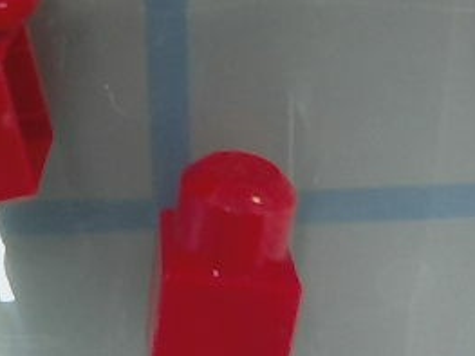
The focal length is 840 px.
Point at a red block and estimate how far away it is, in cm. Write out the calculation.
Position in the image: (228, 290)
Edge pixels: (156, 280), (299, 293)
Apparent size = sqrt((299 - 156)^2 + (293 - 280)^2) = 144 px
Actual size: about 3.1 cm
Depth = focal length * actual size / apparent size = 840 * 3.1 / 144 = 18.1 cm
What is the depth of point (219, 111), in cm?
20.4
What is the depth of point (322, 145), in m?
0.209
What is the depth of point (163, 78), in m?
0.201
